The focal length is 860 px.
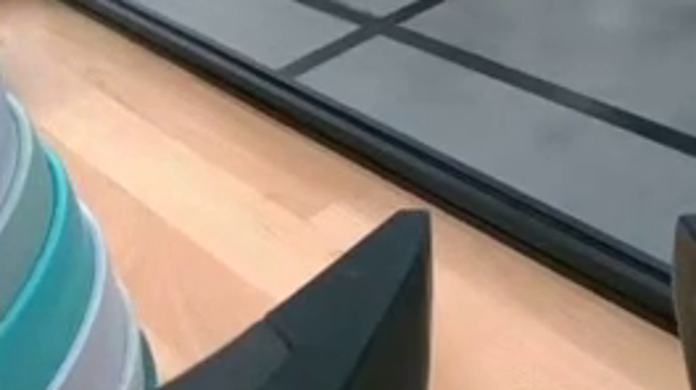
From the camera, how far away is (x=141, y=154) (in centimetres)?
52.7

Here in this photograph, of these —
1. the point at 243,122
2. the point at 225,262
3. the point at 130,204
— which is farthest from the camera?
the point at 243,122

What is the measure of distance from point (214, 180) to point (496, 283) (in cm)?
18.0

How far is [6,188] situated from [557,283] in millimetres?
271

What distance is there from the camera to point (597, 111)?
2125 millimetres

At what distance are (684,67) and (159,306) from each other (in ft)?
7.032

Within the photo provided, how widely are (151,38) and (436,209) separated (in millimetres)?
289

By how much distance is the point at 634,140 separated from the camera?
201.8 centimetres

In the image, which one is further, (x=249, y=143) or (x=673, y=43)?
(x=673, y=43)

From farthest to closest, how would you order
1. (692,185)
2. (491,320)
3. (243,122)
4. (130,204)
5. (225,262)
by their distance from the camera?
(692,185), (243,122), (130,204), (225,262), (491,320)

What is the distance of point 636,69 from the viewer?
2270 millimetres

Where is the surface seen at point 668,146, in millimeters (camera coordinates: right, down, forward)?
(781, -117, 1984)

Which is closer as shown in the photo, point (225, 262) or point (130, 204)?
point (225, 262)

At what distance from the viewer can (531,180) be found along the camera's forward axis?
1937 millimetres

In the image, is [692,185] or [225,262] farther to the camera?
[692,185]

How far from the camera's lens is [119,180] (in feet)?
1.670

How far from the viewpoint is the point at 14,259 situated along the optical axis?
0.647 ft

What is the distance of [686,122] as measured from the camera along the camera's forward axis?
2054 millimetres

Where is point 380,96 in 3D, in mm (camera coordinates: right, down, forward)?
(96, -270, 2295)

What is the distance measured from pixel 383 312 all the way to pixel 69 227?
15.9 centimetres

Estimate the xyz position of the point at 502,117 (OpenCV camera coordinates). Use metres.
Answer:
(0.403, -0.202, 2.159)

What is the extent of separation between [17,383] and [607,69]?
89.30 inches

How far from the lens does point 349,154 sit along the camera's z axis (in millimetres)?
505
